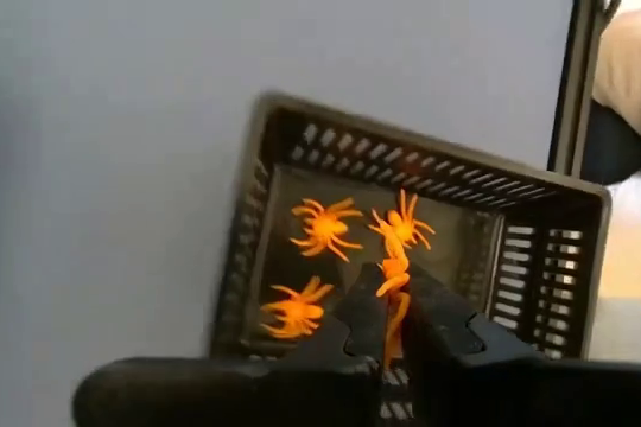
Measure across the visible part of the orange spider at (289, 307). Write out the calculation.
True span ≈ 2.7 cm
Edge pixels: (261, 307), (321, 307)
Apparent span = 321 - 261 = 60 px
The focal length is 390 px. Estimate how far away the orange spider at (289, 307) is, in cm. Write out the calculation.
Distance from the camera = focal length * true span / apparent span = 390 * 2.7 / 60 = 17.6 cm
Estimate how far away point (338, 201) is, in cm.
18.3
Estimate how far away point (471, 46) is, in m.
0.211
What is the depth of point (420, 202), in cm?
19.7
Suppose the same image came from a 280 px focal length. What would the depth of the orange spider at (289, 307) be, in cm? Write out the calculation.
Distance from the camera = focal length * true span / apparent span = 280 * 2.7 / 60 = 12.6 cm
